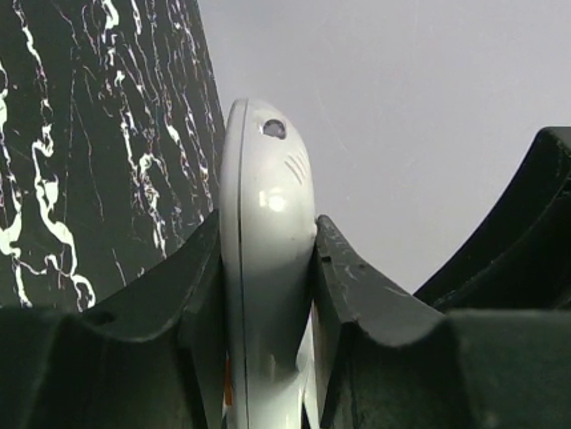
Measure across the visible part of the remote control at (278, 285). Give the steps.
Real size ≈ 1.8 cm
Endpoints: (225, 285), (308, 285)
Apparent size = 308 - 225 = 83 px
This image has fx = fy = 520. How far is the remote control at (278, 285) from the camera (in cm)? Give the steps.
Depth = focal length * real size / apparent size = 520 * 1.8 / 83 = 11.3 cm
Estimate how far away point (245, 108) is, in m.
0.12
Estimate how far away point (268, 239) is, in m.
0.10
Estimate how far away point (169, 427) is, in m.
0.06
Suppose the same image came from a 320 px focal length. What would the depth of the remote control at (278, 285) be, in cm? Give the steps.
Depth = focal length * real size / apparent size = 320 * 1.8 / 83 = 6.9 cm
